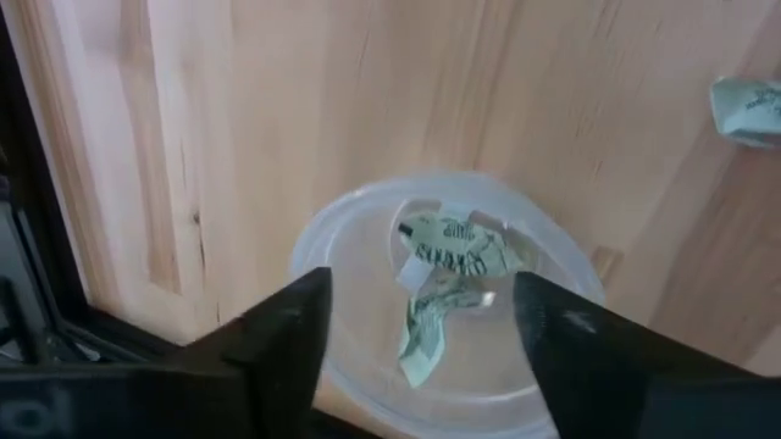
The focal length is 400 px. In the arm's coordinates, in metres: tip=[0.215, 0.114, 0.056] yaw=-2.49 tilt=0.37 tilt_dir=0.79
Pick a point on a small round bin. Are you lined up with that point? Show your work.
Small round bin: at (446, 299)
Where the gripper would land: (456, 243)
Error right in the image: about -0.004 m
Error up in the image: about -0.027 m
Image right, in the arm's axes = (cos(yaw), sin(yaw)) = (cos(-2.49), sin(-2.49)) = (-0.795, -0.606)
Image up, in the arm's axes = (-sin(yaw), cos(yaw)) = (0.606, -0.795)
Move = error right * image right + error up * image up = -0.004 * (-0.795, -0.606) + (-0.027) * (0.606, -0.795) = (-0.013, 0.024) m
New position = tip + move = (0.215, 0.114) + (-0.013, 0.024) = (0.202, 0.138) m
Distance to move = sqrt((-0.013)^2 + 0.024^2) = 0.027 m
Lined up (within 0.02 m)? 0.027 >= 0.02, so no
